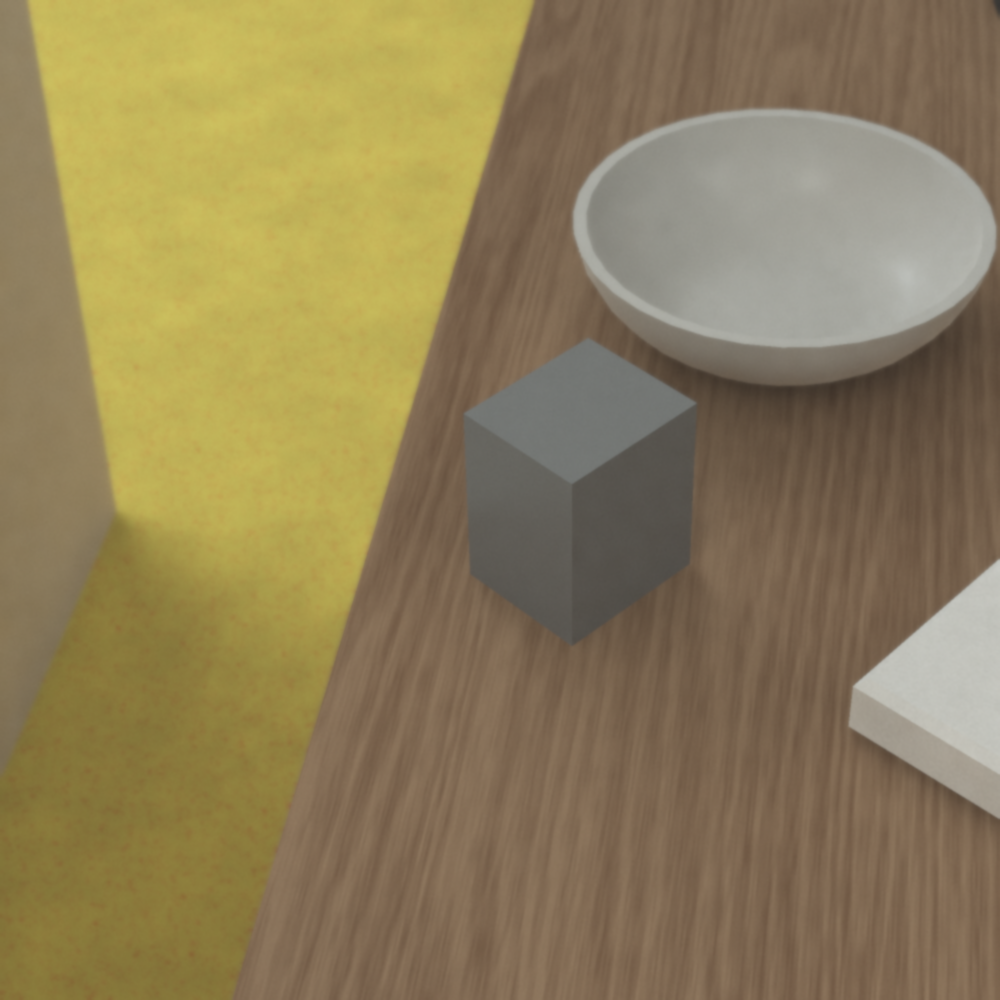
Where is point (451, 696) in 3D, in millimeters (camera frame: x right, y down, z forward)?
(-10, 39, 458)

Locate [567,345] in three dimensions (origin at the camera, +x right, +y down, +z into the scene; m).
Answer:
(0.016, -0.036, 0.544)

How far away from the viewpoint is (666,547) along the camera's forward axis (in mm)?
475

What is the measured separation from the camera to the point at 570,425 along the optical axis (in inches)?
17.82

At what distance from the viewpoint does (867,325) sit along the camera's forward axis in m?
0.54

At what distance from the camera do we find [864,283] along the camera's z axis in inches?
21.76

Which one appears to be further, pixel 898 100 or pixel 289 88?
pixel 289 88

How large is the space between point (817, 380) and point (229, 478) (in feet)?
3.31

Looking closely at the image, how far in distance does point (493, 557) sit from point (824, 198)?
0.15m

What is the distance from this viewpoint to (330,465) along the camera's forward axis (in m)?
1.49

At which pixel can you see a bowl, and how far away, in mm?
(783,243), 566 mm

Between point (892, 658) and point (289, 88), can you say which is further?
point (289, 88)

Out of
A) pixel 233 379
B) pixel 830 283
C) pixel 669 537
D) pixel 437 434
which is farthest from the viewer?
pixel 233 379

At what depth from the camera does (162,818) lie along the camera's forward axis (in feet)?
4.17

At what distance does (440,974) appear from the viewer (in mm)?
406

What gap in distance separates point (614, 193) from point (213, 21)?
4.743 ft

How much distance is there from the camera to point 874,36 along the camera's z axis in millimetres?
648

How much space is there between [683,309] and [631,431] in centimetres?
10.2
